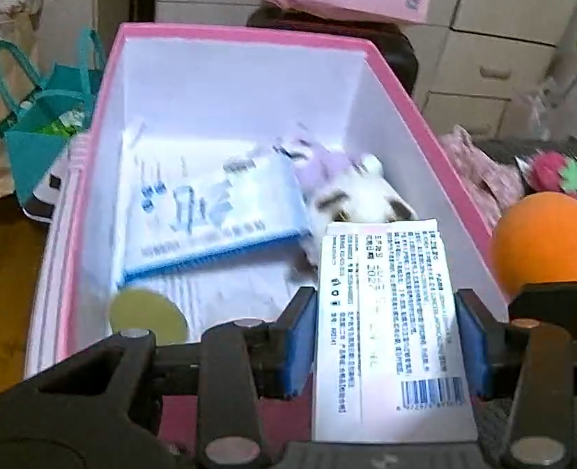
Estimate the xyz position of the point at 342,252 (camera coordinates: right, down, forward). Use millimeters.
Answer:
(17, 6, 160)

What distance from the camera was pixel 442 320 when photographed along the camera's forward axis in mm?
136

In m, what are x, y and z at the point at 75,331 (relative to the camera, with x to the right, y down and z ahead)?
(-0.085, 0.039, 0.192)

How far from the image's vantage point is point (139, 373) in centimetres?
8.8

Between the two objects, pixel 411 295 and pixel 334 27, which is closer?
pixel 411 295

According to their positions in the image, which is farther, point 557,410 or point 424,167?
point 424,167

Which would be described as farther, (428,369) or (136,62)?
(136,62)

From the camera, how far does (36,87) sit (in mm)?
1040

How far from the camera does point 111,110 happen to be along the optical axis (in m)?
0.33

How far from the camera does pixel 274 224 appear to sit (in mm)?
326

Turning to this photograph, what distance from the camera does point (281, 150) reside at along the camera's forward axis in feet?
1.24

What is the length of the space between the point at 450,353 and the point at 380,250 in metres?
0.04

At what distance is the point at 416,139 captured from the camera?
32.9 centimetres

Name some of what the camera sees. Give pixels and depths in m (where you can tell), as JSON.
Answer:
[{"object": "plush cat", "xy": [368, 195], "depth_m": 0.319}, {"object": "pink box", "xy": [97, 139]}, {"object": "yellow-green disc", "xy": [149, 313], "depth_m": 0.285}, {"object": "blue-and-white pack", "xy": [208, 212], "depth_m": 0.339}]

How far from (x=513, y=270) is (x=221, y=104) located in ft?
1.04

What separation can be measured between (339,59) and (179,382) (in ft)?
1.17

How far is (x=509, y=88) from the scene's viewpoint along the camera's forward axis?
4.317ft

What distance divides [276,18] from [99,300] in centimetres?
86.8
